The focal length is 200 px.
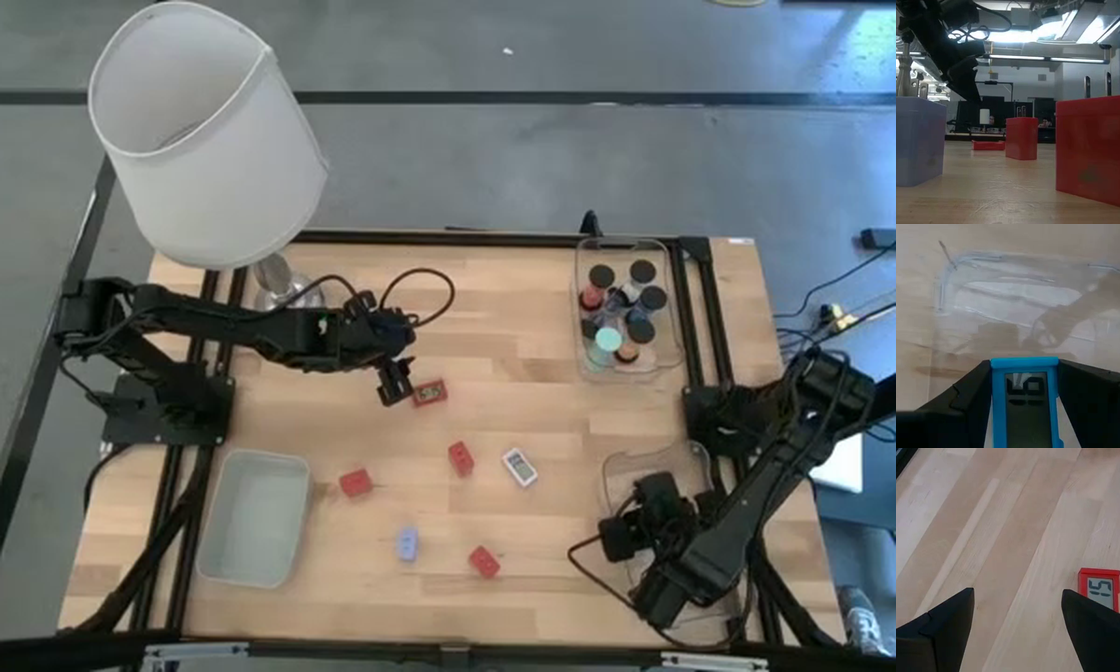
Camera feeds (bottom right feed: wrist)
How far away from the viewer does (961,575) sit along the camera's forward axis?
22.8 cm

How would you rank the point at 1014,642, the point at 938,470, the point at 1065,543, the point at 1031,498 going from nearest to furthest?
the point at 1014,642 → the point at 1065,543 → the point at 1031,498 → the point at 938,470

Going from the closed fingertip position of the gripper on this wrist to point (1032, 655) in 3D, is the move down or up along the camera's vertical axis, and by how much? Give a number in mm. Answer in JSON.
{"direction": "down", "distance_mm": 69}

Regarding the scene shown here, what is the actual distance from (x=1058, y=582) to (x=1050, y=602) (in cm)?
2.2

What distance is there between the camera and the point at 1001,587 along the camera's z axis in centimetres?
21.6

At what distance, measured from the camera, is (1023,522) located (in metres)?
0.239

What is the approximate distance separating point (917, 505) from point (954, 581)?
0.424ft

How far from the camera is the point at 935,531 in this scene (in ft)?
0.837

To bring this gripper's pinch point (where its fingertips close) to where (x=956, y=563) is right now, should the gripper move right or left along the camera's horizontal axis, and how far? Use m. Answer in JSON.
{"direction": "left", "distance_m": 0.066}

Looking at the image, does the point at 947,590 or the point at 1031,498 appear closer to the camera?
the point at 947,590

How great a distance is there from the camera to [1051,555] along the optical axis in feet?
0.720

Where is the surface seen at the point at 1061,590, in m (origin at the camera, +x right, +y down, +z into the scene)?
(0.054, 0.031, 0.205)

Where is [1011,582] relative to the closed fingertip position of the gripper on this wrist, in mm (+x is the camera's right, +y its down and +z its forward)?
(-1, 3, 106)

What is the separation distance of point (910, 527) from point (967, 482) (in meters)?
0.099

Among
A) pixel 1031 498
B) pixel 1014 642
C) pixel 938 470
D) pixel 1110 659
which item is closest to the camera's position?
pixel 1110 659

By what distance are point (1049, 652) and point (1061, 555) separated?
0.320 feet

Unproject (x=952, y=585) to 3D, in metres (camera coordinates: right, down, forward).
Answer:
(-0.063, 0.029, 0.225)

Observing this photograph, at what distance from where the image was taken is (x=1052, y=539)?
0.742 ft

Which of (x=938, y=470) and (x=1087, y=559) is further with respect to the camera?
(x=938, y=470)

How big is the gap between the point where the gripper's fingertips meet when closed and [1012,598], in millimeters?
102

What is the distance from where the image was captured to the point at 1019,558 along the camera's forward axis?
0.736 feet

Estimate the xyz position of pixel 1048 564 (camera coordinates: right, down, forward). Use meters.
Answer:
(0.043, 0.004, 0.217)

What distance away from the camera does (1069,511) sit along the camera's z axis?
9.25 inches

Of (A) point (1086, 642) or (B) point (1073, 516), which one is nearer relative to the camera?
(A) point (1086, 642)

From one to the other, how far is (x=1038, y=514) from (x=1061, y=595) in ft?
0.324

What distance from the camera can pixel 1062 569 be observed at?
0.698 feet

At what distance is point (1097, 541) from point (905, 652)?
0.704 ft
